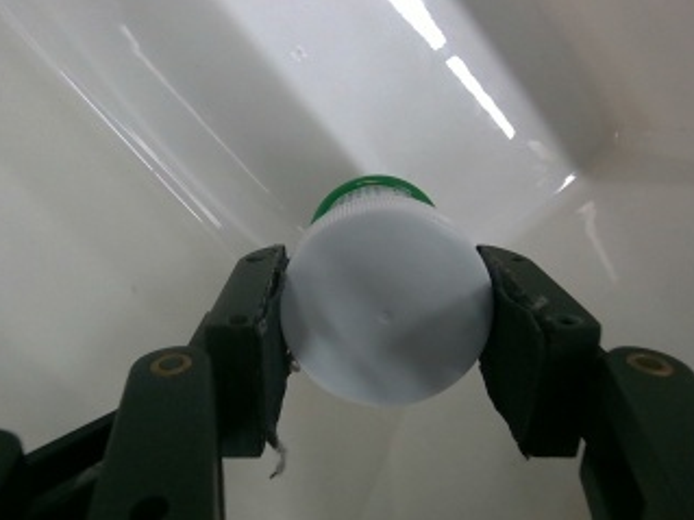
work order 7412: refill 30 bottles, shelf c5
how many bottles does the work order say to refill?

it says to refill 30 bottles.

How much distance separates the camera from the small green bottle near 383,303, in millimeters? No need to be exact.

92

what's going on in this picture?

a black two-fingered gripper is holding a green container by its round white cap, above a shiny pale surface that looks like the inside of a bin or tub.

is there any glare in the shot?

yes, bright streaks near the top

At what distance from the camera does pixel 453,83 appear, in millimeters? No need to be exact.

175

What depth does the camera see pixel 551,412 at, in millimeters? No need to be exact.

77

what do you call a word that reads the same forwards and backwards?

it's called a palindrome, like 'level'.

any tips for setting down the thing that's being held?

lower it slowly until it rests steady on its base, then open the fingers gently.

